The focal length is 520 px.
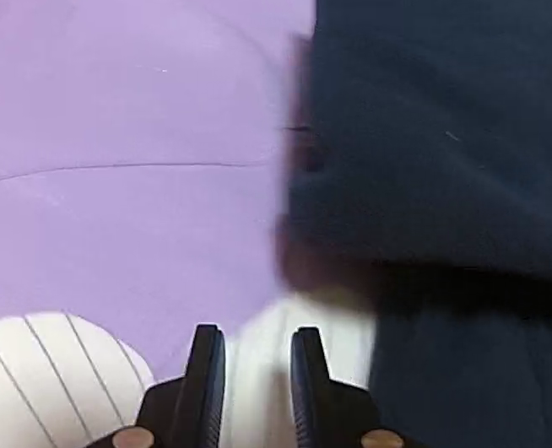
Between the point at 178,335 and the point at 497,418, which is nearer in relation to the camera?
the point at 497,418

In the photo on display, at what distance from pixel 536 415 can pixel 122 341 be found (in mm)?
122

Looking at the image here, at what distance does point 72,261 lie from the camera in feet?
0.52

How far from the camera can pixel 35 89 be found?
20.9cm

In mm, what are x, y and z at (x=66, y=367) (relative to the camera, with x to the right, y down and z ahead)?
(-60, 41, 136)

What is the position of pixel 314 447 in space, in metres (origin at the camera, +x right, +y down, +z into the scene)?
(0.006, 0.037, 0.080)

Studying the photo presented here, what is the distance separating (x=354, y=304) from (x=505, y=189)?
0.203 ft

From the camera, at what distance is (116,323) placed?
14.9 cm

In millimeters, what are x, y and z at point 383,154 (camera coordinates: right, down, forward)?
(29, -19, 137)

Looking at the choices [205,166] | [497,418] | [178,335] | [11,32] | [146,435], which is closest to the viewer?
[146,435]

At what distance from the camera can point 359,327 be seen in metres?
0.16

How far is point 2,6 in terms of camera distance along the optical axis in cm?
24.9

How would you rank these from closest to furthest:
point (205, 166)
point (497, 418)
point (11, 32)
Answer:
point (497, 418), point (205, 166), point (11, 32)

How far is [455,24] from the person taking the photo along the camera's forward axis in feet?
0.52

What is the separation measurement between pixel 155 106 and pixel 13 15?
0.12 metres

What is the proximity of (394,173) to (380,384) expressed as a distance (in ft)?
0.20

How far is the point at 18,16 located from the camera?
0.24 metres

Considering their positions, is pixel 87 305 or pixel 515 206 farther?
pixel 87 305

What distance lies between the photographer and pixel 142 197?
7.13 inches

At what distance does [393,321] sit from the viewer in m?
0.16

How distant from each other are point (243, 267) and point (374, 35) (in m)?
0.09

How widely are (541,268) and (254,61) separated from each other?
0.17 m
